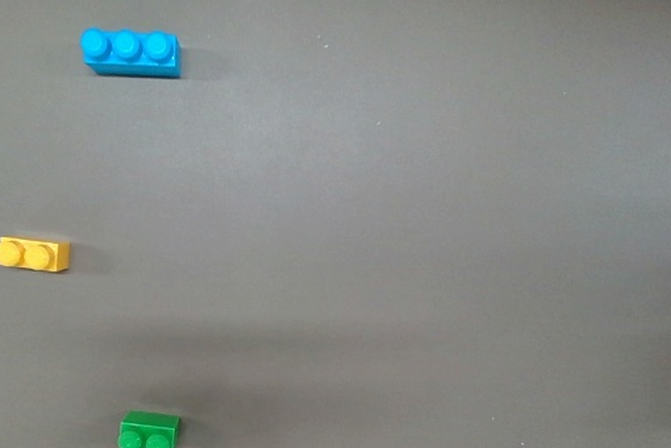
- If this picture were rotated 90 degrees clockwise, which of the green two-stud brick at <153, 431> or the yellow block at <42, 256> would be further left?
A) the green two-stud brick
B) the yellow block
- A
- Working up from the photo's lower edge, would the green two-stud brick at <153, 431> be met sooner than the blue brick at <124, 52>?
A) no
B) yes
- B
- If the yellow block at <42, 256> is nudged a bit to the right in the camera view, does the horizontal gap between it and the green two-stud brick at <153, 431> shrink?
A) yes
B) no
- A
- If crop_x is updated from the green two-stud brick at <153, 431>'s center x to the yellow block at <42, 256>'s center x, does the crop move toward the left or right?
A) right
B) left
- B
- If the screen darkens row by row starting at the top, which of the blue brick at <124, 52> or the yellow block at <42, 256> goes dark first?
A) the blue brick
B) the yellow block
- A
